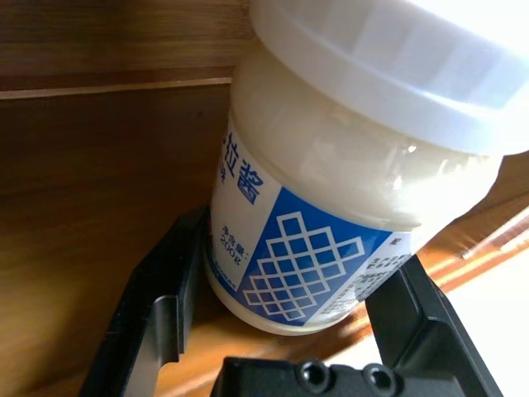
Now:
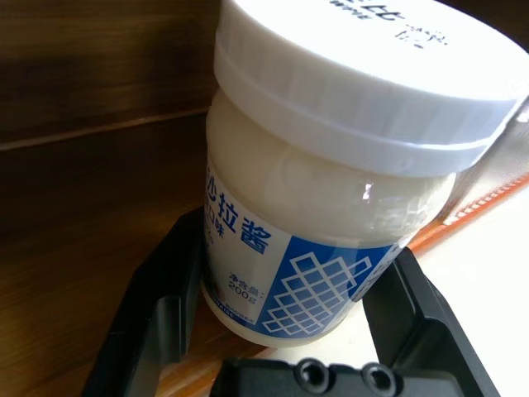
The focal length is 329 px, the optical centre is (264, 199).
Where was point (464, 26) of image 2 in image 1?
out of view
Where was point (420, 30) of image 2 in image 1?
out of view
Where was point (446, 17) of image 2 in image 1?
out of view
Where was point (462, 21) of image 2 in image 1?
out of view
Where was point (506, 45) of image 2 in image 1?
out of view
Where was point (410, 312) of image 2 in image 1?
on the gripper
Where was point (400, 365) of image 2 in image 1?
on the gripper
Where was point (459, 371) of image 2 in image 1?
on the gripper
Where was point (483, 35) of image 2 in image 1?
out of view
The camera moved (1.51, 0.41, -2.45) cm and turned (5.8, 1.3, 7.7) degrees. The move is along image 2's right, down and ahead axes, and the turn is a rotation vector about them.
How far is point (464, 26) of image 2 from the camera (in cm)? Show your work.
Match in image 1: out of view, so can't triangulate
Estimated depth ~ 6.4 cm
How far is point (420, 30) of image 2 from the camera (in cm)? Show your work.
Match in image 1: out of view, so can't triangulate
Estimated depth ~ 5.9 cm
